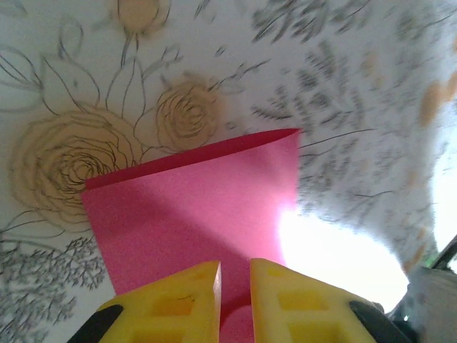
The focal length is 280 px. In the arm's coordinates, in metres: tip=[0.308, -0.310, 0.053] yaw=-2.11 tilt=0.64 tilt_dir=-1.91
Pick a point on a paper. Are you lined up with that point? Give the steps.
Paper: pixel (186, 207)
Going straight down, the gripper lands at: (189, 231)
Error right in the image: about -0.001 m
Error up in the image: about 0.012 m
Image right, in the arm's axes = (cos(yaw), sin(yaw)) = (cos(-2.11), sin(-2.11)) = (-0.513, -0.858)
Image up, in the arm's axes = (-sin(yaw), cos(yaw)) = (0.858, -0.513)
Move = error right * image right + error up * image up = -0.001 * (-0.513, -0.858) + 0.012 * (0.858, -0.513) = (0.011, -0.005) m
Target = tip + move = (0.308, -0.310) + (0.011, -0.005) = (0.319, -0.315) m
Distance to move = sqrt(0.011^2 + (-0.005)^2) = 0.012 m
Lined up (within 0.02 m)? 0.012 < 0.02, so yes
